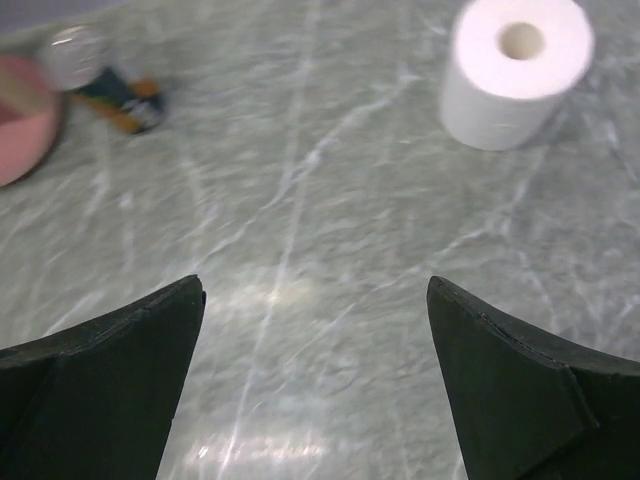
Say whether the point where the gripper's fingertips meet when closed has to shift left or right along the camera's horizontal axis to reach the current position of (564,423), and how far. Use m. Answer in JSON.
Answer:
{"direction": "right", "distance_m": 0.044}

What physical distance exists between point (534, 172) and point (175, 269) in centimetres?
40.2

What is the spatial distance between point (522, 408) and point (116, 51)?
18.54 inches

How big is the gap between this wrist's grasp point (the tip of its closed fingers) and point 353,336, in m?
0.265

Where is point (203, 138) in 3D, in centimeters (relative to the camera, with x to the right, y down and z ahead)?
(-15.0, -12.0, 47.3)

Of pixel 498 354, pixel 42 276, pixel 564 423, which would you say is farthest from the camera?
pixel 42 276

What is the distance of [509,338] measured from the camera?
87mm

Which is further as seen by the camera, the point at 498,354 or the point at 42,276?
the point at 42,276

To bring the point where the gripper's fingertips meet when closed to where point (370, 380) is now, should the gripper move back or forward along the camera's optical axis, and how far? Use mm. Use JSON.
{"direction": "forward", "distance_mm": 239}

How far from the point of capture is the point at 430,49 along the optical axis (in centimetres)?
44.7

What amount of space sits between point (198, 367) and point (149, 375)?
341 millimetres

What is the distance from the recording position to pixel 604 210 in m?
0.383

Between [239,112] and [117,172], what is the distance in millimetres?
170

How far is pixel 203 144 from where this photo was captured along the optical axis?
47.1 centimetres

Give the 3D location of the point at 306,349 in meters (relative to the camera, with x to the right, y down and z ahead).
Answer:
(-0.022, 0.115, 0.404)

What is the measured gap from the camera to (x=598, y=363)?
2.75 inches

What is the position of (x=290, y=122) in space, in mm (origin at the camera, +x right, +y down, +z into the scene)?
(-43, -134, 458)

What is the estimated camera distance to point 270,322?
416 millimetres

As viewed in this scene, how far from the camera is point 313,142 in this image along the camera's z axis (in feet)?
1.470

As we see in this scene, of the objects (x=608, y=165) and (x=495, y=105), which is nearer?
(x=495, y=105)

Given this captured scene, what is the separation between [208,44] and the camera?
1.635 feet

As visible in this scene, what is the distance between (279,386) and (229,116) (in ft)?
1.032

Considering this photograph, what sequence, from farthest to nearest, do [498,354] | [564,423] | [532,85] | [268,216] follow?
[268,216] > [532,85] > [498,354] > [564,423]

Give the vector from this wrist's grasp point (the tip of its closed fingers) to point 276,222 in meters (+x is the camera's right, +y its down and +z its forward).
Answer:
(-0.051, -0.035, 0.287)

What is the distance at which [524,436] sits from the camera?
7.6cm

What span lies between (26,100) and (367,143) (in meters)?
0.406

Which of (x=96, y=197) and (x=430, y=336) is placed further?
(x=96, y=197)
